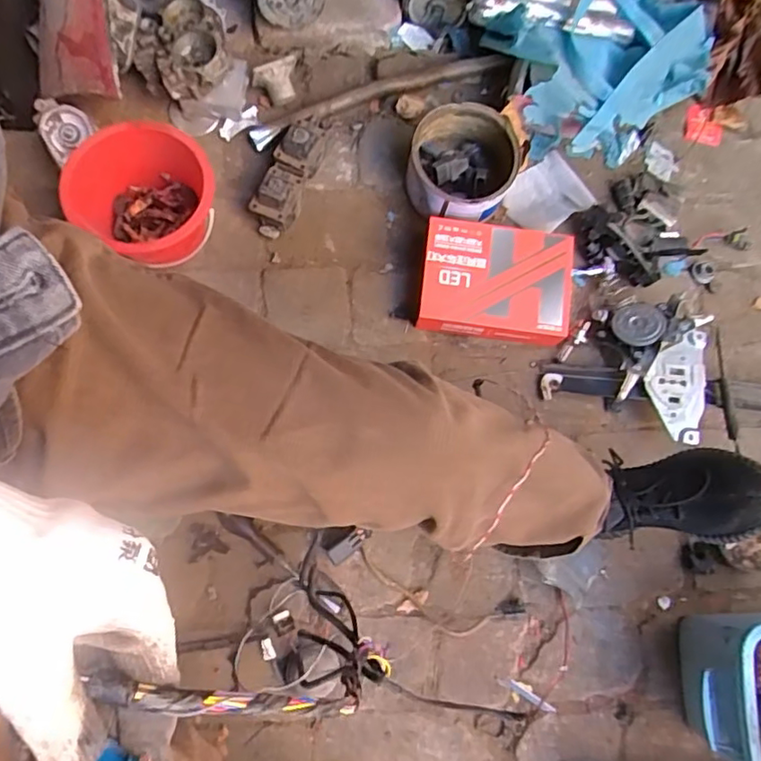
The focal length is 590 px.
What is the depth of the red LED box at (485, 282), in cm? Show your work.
Opposite edges: (422, 271), (572, 292)
Physical span ≈ 21.6 cm
Span in the image = √((572 - 422)² + (292 - 271)²) = 151 px
Depth = focal length · physical span / span in the image = 590 · 21.6 / 151 = 84.4 cm
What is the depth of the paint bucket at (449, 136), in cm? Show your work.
Opposite edges: (462, 102), (462, 220)
Physical span ≈ 17.4 cm
Span in the image = 220 - 102 = 118 px
Depth = focal length · physical span / span in the image = 590 · 17.4 / 118 = 87.0 cm
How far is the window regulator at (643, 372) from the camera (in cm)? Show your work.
Opposite edges: (538, 391), (712, 391)
Physical span ≈ 24.7 cm
Span in the image = 712 - 538 = 174 px
Depth = focal length · physical span / span in the image = 590 · 24.7 / 174 = 83.8 cm
